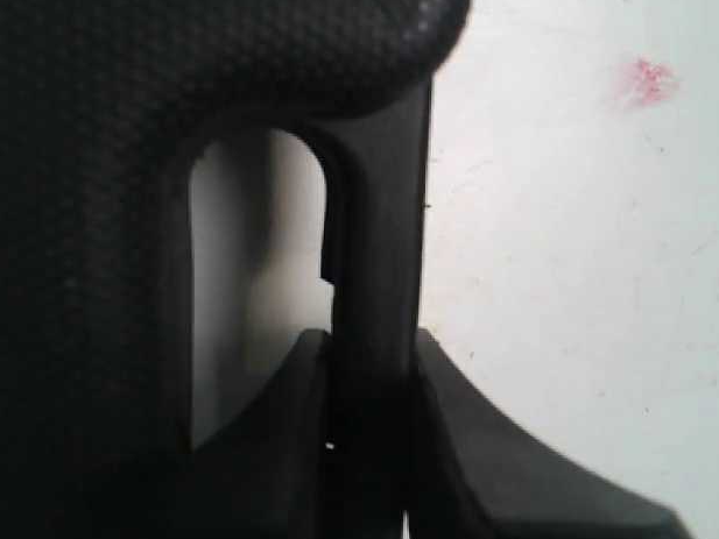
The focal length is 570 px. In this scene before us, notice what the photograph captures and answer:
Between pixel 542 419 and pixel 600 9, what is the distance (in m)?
0.110

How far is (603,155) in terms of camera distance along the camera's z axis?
149 millimetres

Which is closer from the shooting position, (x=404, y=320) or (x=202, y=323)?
(x=404, y=320)

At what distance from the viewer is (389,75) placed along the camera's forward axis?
0.072 m

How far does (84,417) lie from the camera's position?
0.074m

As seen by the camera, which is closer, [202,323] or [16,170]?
[16,170]

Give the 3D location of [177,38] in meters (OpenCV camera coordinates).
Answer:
(-0.021, -0.026, 0.065)

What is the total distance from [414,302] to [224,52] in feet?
0.165

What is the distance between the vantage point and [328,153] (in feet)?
0.303

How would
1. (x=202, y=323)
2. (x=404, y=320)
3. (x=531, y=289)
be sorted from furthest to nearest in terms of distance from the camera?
(x=531, y=289) → (x=202, y=323) → (x=404, y=320)

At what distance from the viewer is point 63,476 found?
0.076m

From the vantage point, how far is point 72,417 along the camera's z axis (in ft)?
0.241

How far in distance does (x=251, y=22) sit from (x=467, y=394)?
6.1 centimetres

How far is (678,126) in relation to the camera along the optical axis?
0.505ft

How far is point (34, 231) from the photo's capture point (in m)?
0.067

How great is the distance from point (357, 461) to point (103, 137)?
67 millimetres

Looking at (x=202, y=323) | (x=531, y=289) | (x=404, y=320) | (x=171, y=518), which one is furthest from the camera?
(x=531, y=289)

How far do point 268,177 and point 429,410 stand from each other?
66mm

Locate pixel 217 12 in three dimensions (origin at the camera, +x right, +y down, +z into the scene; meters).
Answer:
(-0.016, -0.029, 0.065)

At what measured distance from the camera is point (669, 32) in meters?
0.145

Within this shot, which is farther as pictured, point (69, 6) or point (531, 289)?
point (531, 289)

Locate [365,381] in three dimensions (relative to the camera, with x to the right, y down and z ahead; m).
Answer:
(0.001, 0.019, 0.098)

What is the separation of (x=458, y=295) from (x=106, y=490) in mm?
95
